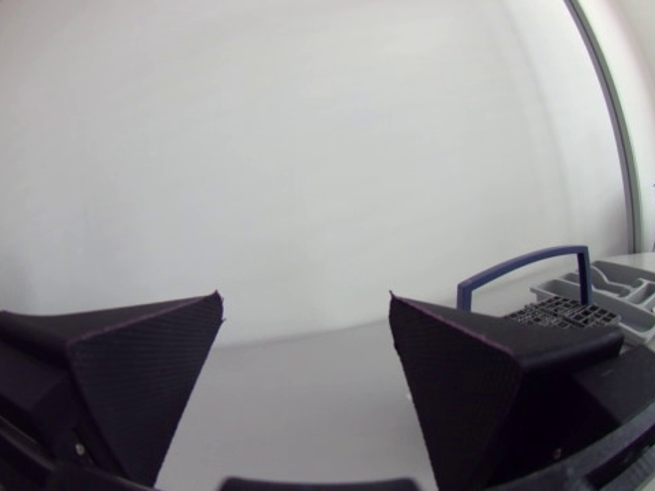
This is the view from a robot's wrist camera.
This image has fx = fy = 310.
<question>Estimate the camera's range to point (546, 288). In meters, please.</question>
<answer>It's roughly 0.611m from the lens.</answer>
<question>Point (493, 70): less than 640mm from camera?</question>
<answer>no</answer>
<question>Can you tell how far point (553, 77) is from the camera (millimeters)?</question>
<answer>It's roughly 846mm from the lens.</answer>
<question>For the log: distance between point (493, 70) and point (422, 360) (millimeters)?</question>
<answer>They're about 1113mm apart.</answer>
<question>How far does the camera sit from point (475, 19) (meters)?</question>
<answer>About 0.803m.</answer>
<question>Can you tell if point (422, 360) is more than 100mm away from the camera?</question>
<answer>no</answer>
